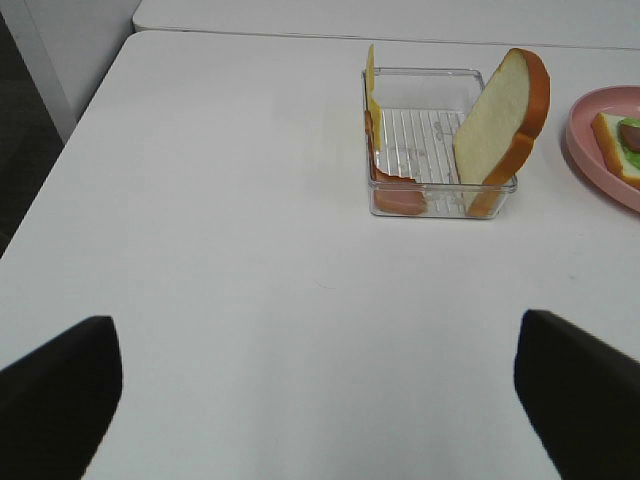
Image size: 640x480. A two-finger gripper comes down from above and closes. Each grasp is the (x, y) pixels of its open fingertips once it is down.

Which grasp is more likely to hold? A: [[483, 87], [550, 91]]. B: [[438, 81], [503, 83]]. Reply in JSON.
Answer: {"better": "A", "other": "finger_hits_object"}

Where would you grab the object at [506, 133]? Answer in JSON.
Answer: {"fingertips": [[477, 86], [558, 95]]}

